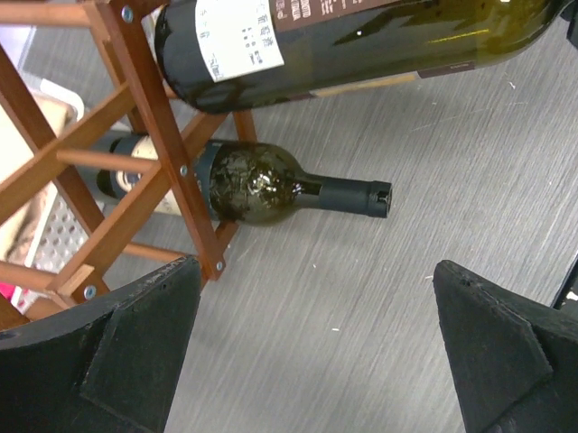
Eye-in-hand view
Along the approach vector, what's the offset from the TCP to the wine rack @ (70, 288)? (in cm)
2.3 centimetres from the fingertips.
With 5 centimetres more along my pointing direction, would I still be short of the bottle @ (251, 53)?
Yes.
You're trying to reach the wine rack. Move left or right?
Left, judging by the image.
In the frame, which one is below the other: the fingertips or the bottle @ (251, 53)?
In the frame, the fingertips are below the bottle @ (251, 53).
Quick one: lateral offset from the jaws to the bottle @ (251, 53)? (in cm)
Looks like 3.4 centimetres left.
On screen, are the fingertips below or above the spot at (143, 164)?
In the camera image, the fingertips are below the spot at (143, 164).
